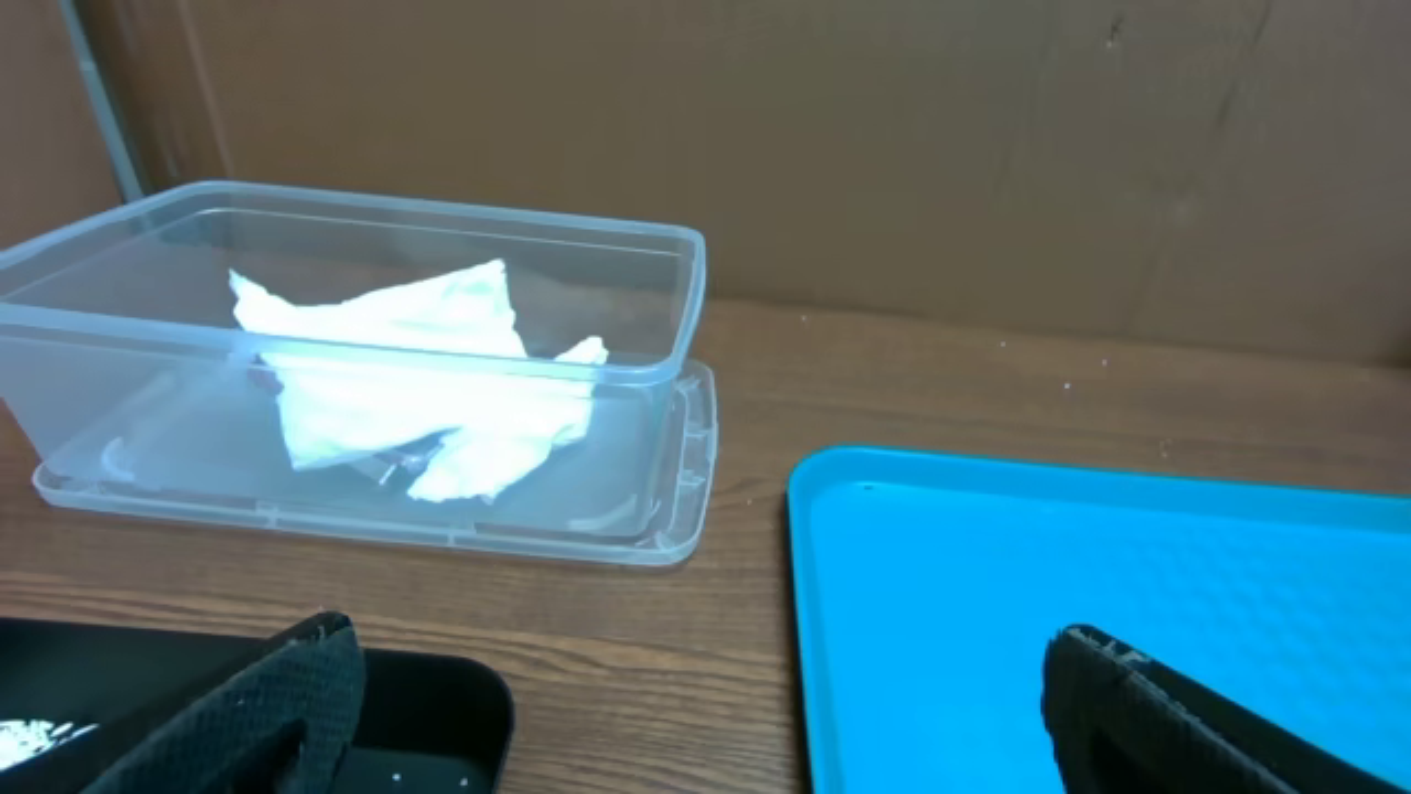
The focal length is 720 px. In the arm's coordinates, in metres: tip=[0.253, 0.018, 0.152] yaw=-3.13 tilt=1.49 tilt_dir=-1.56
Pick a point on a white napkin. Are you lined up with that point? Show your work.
White napkin: at (360, 409)
Going straight down, the gripper lands: below the picture
Offset right in the picture ≈ -0.151 m
Offset up in the picture ≈ 0.214 m
Picture right, in the arm's axes = (cos(yaw), sin(yaw)) = (cos(-3.13), sin(-3.13)) = (-1.000, -0.012)
Picture up, in the arm's axes = (-sin(yaw), cos(yaw)) = (0.012, -1.000)
Move = offset right × picture right + offset up × picture up = -0.151 × (-1.000, -0.012) + 0.214 × (0.012, -1.000) = (0.154, -0.212) m
Goal = tip + move = (0.253, 0.018) + (0.154, -0.212) = (0.407, -0.194) m
Distance to move = √(0.154² + (-0.212)²) = 0.262 m
Lined up (within 0.02 m)? 0.262 ≥ 0.02, so no
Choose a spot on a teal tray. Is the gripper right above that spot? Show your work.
Teal tray: at (966, 552)
Going straight down, the gripper lands: below the picture
Offset right in the picture ≈ 0.145 m
Offset up in the picture ≈ 0.206 m
Picture right, in the arm's axes = (cos(yaw), sin(yaw)) = (cos(-3.13), sin(-3.13)) = (-1.000, -0.012)
Picture up, in the arm's axes = (-sin(yaw), cos(yaw)) = (0.012, -1.000)
Move = offset right × picture right + offset up × picture up = 0.145 × (-1.000, -0.012) + 0.206 × (0.012, -1.000) = (-0.143, -0.208) m
Goal = tip + move = (0.253, 0.018) + (-0.143, -0.208) = (0.110, -0.190) m
Distance to move = √((-0.143)² + (-0.208)²) = 0.252 m
Lined up (within 0.02 m)? 0.252 ≥ 0.02, so no
